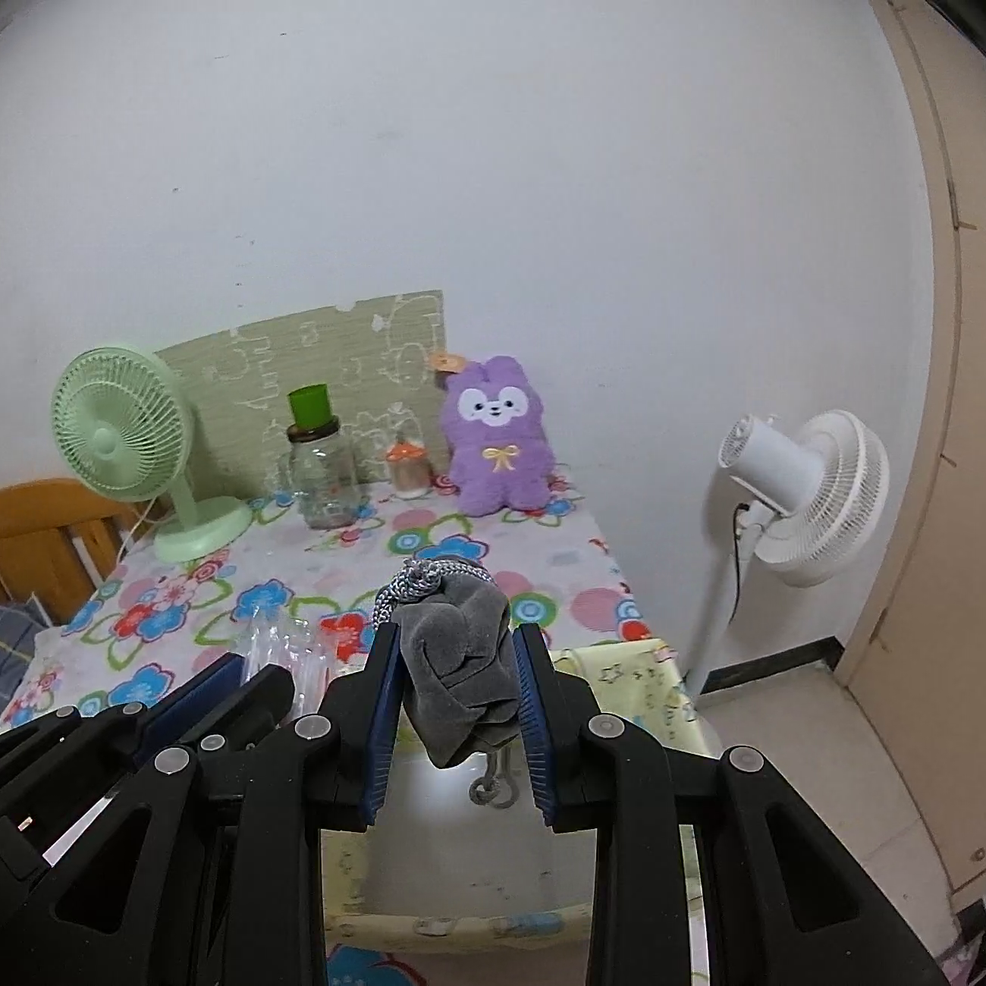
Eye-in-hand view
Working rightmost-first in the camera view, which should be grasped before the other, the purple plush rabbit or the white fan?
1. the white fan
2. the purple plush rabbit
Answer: 1
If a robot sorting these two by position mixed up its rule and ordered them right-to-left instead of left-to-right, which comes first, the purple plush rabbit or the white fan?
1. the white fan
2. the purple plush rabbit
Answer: 1
